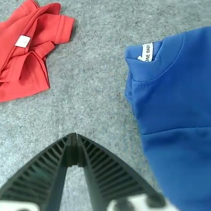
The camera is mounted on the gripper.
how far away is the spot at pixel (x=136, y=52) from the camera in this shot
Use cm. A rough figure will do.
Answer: 20 centimeters
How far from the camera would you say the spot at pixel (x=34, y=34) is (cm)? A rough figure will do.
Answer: 26 centimeters
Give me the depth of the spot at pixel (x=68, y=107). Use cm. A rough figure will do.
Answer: 25 centimeters
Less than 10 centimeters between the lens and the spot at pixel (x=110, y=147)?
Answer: no
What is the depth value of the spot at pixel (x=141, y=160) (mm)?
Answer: 220 millimeters
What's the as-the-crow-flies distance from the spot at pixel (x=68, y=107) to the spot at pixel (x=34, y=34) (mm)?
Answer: 104 millimeters
